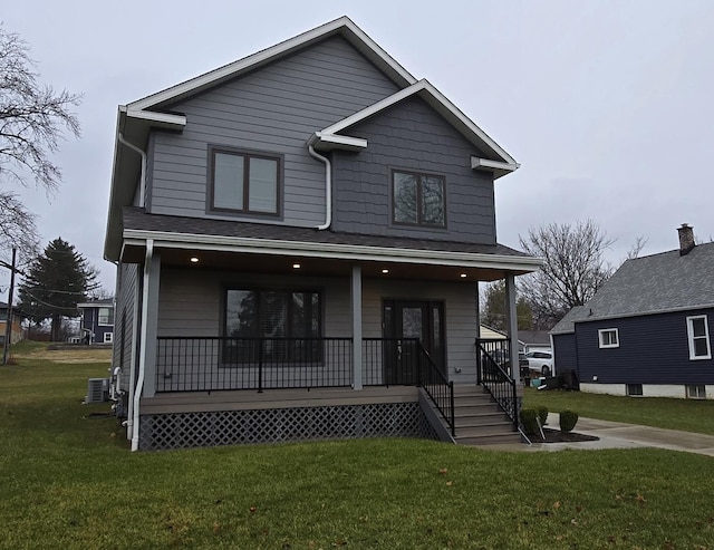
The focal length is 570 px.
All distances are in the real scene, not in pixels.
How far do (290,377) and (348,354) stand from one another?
1342 millimetres

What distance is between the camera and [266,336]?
36.6 ft

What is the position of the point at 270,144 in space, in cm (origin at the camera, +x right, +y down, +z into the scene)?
(-175, -264, 1159)

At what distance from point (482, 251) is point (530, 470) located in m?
5.55

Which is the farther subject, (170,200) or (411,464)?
(170,200)

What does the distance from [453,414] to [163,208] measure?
20.9ft

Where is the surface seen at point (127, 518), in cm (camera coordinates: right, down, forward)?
(-208, 221, 521)

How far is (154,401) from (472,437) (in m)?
5.22

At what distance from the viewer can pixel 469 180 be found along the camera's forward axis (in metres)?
13.1

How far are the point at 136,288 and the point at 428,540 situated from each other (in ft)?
28.1

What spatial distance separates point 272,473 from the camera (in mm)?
6844

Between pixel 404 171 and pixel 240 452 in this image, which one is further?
pixel 404 171

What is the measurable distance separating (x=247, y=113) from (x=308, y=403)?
19.4 ft

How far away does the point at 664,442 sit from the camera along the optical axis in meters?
10.2

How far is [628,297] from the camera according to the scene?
2373cm

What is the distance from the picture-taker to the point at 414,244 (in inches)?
445

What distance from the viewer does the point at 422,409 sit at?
10.5 metres

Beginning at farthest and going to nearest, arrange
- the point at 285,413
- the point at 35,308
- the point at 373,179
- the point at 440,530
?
1. the point at 35,308
2. the point at 373,179
3. the point at 285,413
4. the point at 440,530

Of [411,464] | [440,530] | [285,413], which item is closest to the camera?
[440,530]

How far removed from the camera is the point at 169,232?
350 inches

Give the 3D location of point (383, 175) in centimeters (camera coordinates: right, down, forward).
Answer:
(56, -212, 1224)

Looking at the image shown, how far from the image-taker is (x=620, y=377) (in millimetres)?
22953

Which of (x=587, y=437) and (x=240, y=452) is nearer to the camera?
(x=240, y=452)
